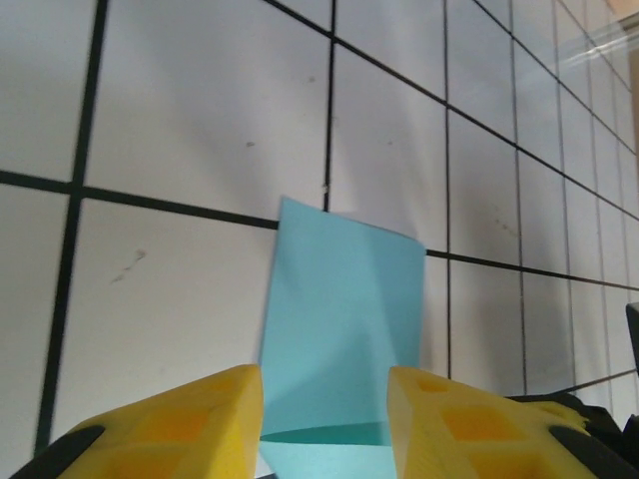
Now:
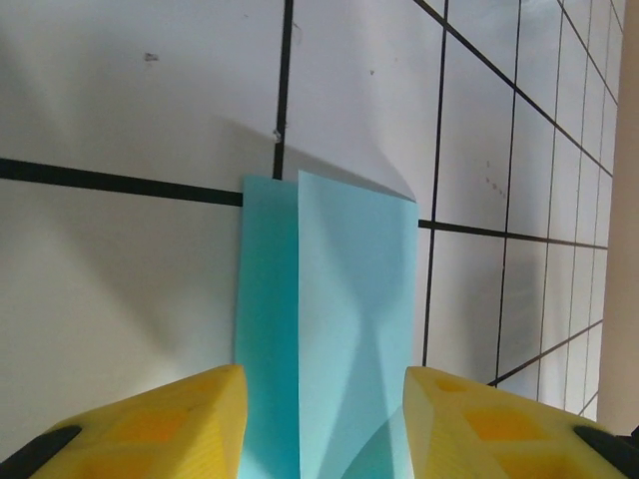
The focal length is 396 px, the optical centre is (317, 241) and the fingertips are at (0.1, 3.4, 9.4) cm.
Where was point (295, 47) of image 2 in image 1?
[335, 130]
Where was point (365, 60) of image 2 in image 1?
[385, 135]
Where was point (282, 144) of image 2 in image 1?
[328, 194]
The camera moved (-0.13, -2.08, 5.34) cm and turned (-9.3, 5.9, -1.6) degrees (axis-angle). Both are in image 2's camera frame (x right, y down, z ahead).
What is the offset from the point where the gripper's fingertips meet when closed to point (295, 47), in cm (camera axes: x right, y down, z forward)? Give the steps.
Same point in image 1: (335, 130)
Lens distortion: small, but the shift is too small to rely on once the turn is undone
Depth by eye ~ 12.7 cm
Right of the camera = (x - centre x) * depth / focal length = (295 - 317) * 12.7 / 396 = -0.7 cm
Down from the camera = (y - centre y) * depth / focal length = (47 - 241) * 12.7 / 396 = -6.2 cm
From the fingertips = (right, down, depth) - fingertips = (-0.7, -6.2, 12.7) - (0.1, 3.4, 9.4) = (-0.8, -9.6, 3.3) cm
Between the fingers? no
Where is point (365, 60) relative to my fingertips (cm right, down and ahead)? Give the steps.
Same point in image 1: (385, 135)
Lens distortion: small
Without the rotation = (385, 135) rotated by (9.3, -5.9, 1.6) degrees = (350, 66)
Parallax in x = 350 - 365 = -15 px
Pixels from centre = 350 - 317 = 33 px
Depth = (focal length * move right - pixels from centre * move ahead) / parallax = (396 * (-0.13) - 33 * 5.34) / (-15) = (-51.48 - 176.22) / (-15) = -227.7 / (-15) = 15.2 cm
Right of the camera = (x - centre x) * depth / focal length = (365 - 317) * 15.2 / 396 = 1.8 cm
Down from the camera = (y - centre y) * depth / focal length = (60 - 241) * 15.2 / 396 = -6.9 cm
From the fingertips = (right, down, depth) - fingertips = (1.8, -6.9, 15.2) - (0.1, 3.4, 9.4) = (1.7, -10.3, 5.8) cm
Between the fingers? no
